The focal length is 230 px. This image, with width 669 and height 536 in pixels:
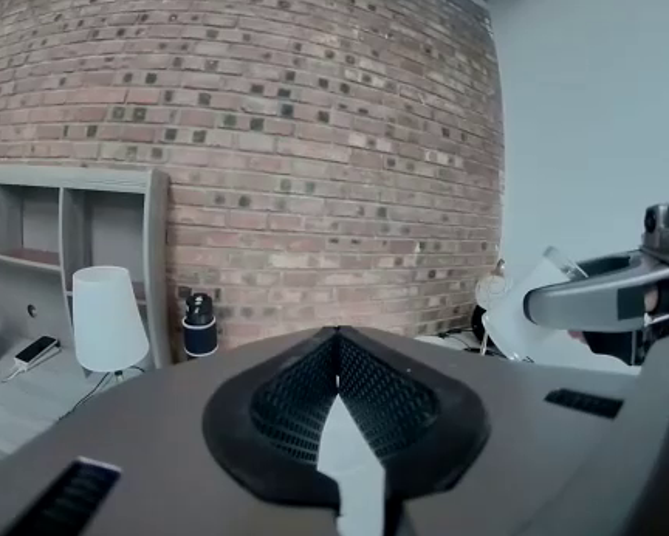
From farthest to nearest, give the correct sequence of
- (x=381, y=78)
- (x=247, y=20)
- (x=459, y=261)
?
(x=459, y=261)
(x=381, y=78)
(x=247, y=20)

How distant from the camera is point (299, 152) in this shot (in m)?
0.618

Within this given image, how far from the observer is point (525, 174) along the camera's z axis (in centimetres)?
82.0

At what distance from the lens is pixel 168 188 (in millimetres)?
527

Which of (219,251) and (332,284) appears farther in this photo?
(332,284)

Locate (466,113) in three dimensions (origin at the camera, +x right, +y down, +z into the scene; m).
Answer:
(0.575, -0.632, 0.768)

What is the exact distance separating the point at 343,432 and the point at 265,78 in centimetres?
95.8

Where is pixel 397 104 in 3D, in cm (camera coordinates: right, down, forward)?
(22.4, -56.2, 66.7)

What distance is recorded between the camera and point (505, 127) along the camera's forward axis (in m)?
0.849

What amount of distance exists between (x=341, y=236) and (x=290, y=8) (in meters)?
0.797

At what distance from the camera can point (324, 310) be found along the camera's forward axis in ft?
2.555

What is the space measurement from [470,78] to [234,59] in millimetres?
982

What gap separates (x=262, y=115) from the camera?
55.4 centimetres

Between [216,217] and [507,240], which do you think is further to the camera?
[507,240]

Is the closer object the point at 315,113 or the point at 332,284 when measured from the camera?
the point at 315,113

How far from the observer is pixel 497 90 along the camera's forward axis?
0.794m

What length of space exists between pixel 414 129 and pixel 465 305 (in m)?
0.801

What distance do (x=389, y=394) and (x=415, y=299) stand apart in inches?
34.56

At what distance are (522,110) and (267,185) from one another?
1.189m

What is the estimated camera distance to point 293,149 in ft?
2.001

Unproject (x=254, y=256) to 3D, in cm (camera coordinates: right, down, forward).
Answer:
(-23.2, -2.9, 66.1)

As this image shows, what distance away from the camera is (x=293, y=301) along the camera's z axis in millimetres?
735

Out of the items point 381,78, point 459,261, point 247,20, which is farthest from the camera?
point 459,261
